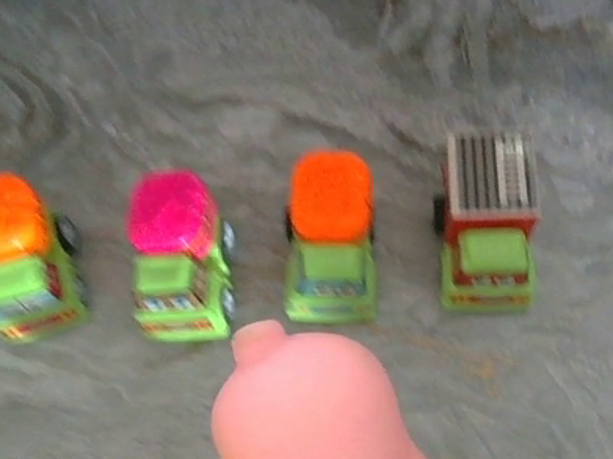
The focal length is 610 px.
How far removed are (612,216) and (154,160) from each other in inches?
6.72

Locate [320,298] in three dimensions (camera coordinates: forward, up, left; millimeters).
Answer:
(194, -22, -5)

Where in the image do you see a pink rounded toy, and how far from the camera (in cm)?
[317, 455], 7.0 cm

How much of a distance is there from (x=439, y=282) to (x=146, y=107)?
0.449ft

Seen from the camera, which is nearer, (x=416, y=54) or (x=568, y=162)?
(x=568, y=162)

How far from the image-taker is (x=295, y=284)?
0.194 meters

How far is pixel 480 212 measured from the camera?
176mm

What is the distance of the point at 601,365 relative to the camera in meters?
0.189

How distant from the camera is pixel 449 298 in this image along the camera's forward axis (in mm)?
194

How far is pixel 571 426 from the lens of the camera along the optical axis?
0.183 meters

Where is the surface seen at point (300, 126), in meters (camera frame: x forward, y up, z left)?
(0.239, 0.040, 0.002)

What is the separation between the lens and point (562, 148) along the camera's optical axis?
8.60 inches

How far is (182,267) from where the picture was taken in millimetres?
192

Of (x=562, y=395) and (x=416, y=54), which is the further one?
(x=416, y=54)

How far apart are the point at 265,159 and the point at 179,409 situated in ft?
0.317

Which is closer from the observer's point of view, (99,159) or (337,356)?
(337,356)

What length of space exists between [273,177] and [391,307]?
0.220 ft

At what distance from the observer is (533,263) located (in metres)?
0.204
